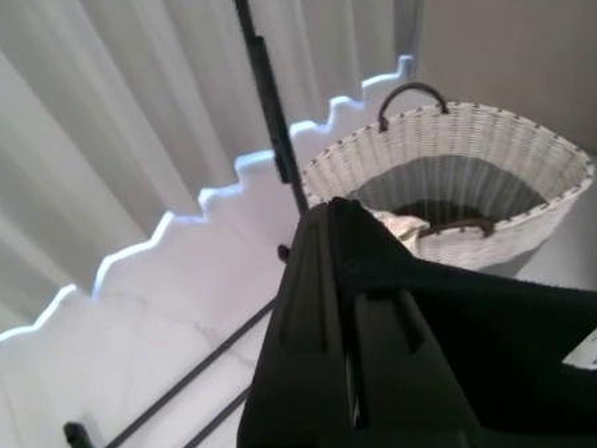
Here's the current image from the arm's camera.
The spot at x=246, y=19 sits 0.645 m from the camera.
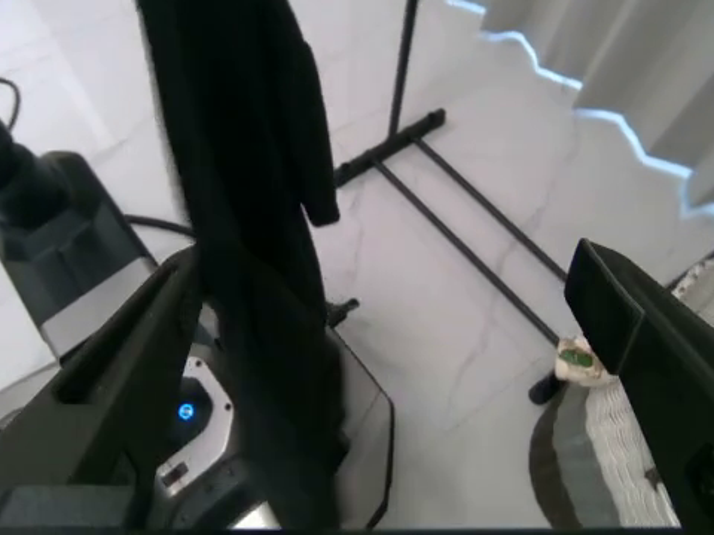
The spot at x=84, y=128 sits 1.292 m from the camera.
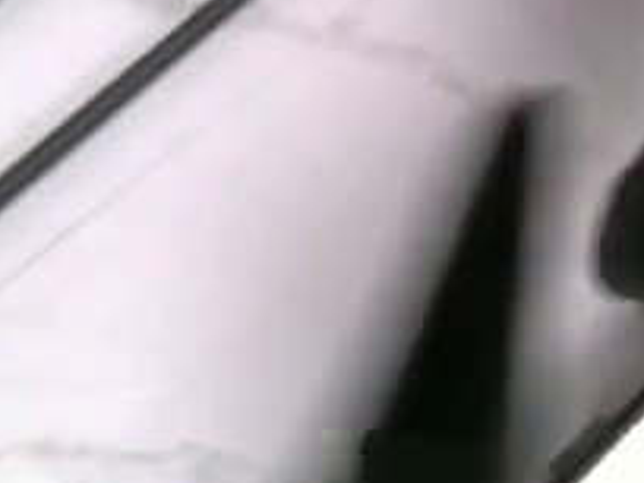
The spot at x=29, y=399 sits 0.816 m from the camera.
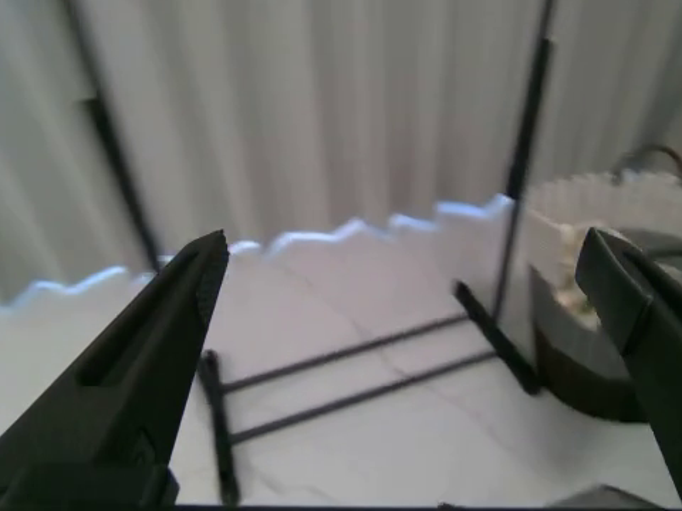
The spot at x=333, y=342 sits 1.242 m from the camera.
